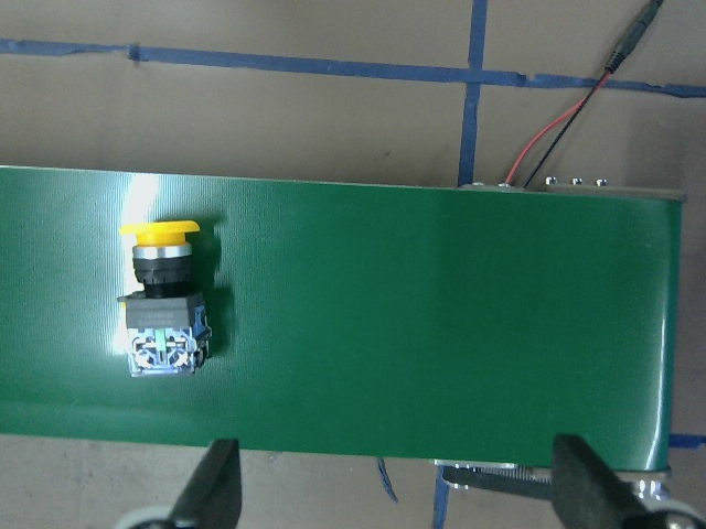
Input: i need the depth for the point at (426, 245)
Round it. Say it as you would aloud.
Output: twenty-eight centimetres
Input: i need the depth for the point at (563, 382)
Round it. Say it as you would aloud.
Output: twenty-eight centimetres
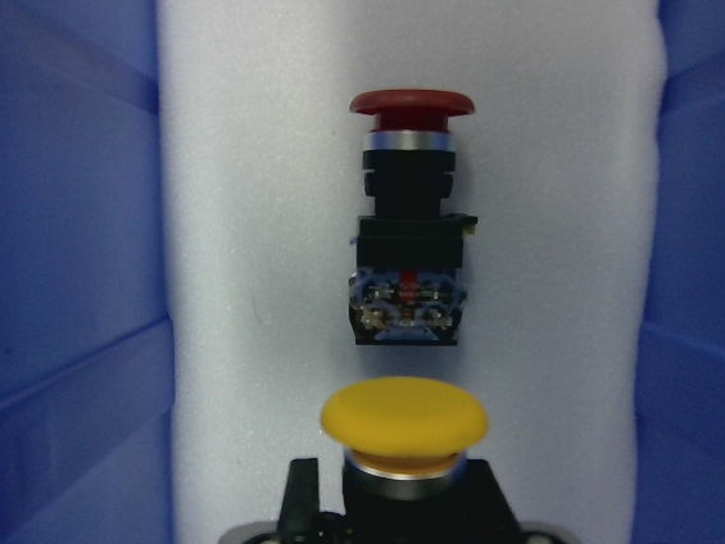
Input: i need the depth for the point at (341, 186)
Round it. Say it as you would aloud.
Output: twenty-two centimetres
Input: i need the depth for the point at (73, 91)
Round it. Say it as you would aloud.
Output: sixteen centimetres
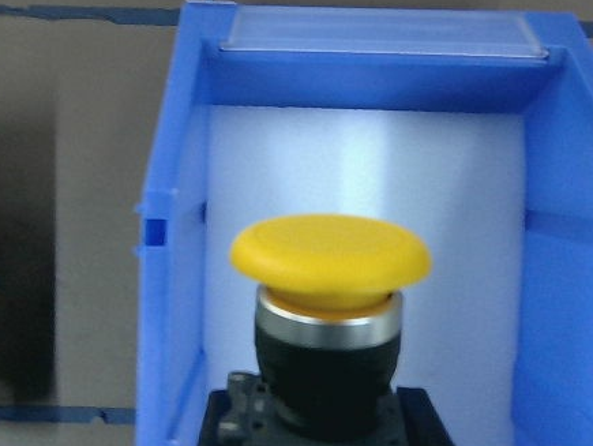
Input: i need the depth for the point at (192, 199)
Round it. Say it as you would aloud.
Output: twenty-nine centimetres
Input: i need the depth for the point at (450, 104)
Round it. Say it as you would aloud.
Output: thirty-four centimetres
